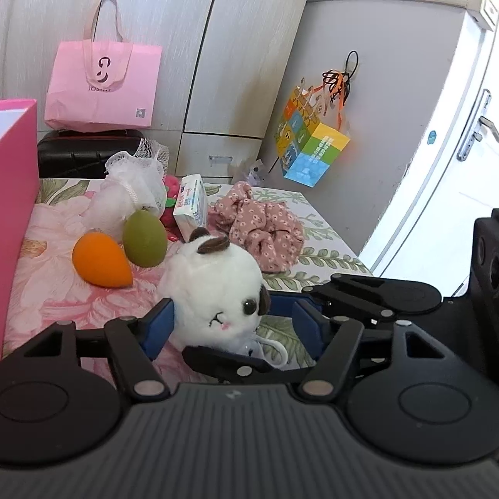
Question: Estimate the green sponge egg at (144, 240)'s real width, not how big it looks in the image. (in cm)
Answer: 3.9

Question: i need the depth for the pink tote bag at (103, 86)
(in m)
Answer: 0.664

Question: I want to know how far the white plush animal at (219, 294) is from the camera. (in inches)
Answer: 6.1

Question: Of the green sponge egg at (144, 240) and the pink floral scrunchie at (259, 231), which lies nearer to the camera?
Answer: green sponge egg

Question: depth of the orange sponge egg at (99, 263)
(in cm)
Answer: 20.2

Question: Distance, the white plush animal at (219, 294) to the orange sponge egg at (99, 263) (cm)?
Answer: 10.6

